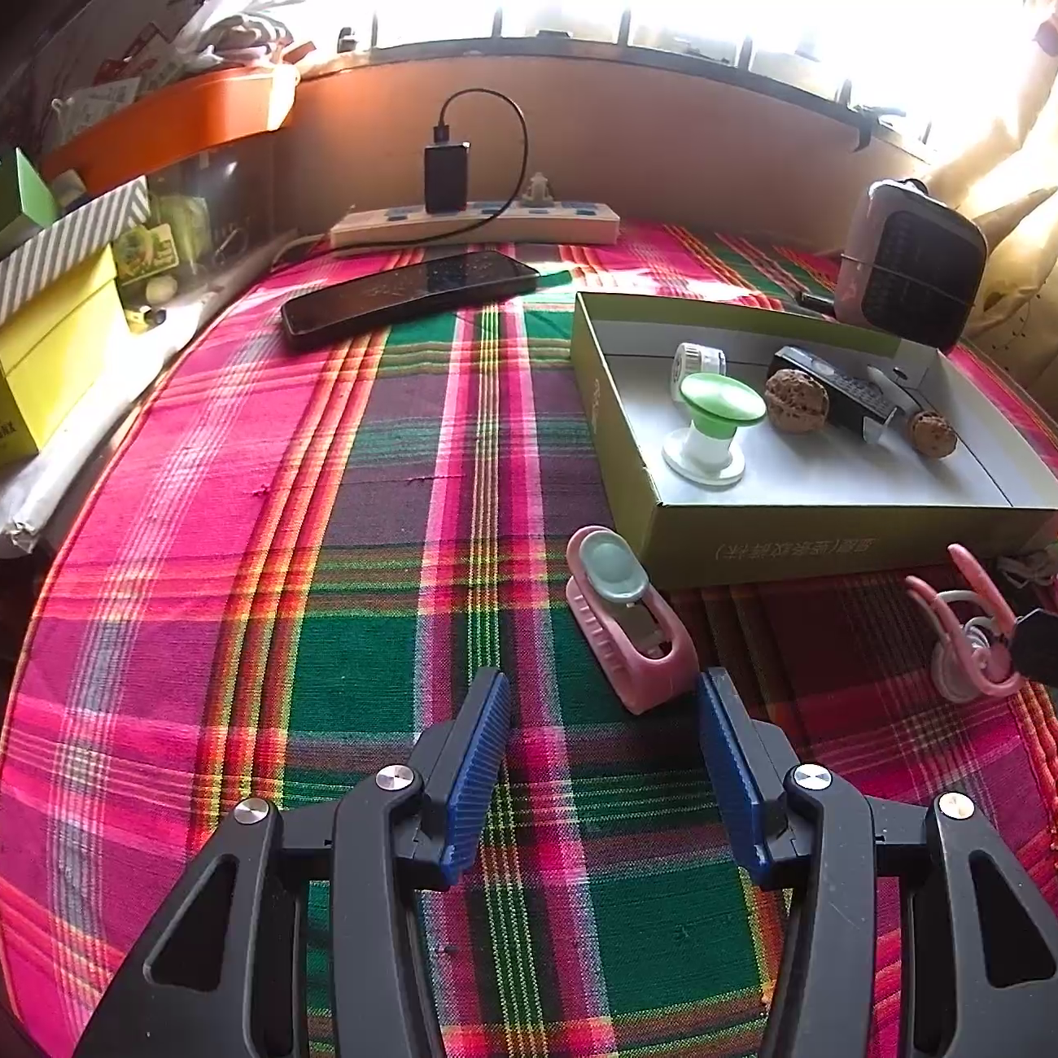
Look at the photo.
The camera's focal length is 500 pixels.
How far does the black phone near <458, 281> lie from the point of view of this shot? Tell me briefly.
Looking through the camera, the black phone near <458, 281> is about 27.0 cm away.
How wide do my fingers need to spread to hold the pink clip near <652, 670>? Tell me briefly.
For the pink clip near <652, 670>, the width is 2.2 cm.
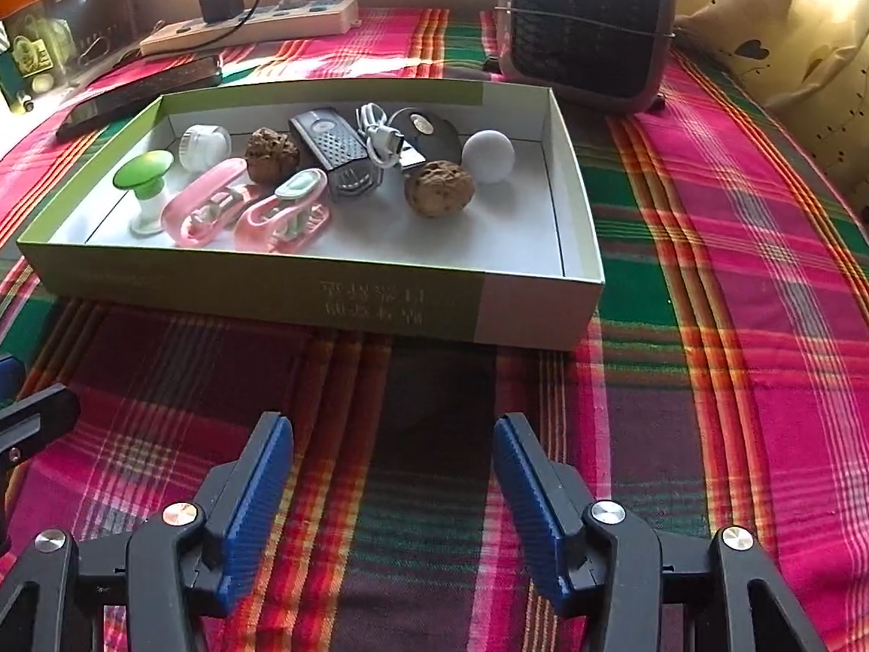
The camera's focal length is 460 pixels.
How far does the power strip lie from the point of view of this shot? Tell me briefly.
Looking through the camera, the power strip is about 39.9 cm away.
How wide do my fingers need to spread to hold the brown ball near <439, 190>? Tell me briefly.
For the brown ball near <439, 190>, the width is 2.7 cm.
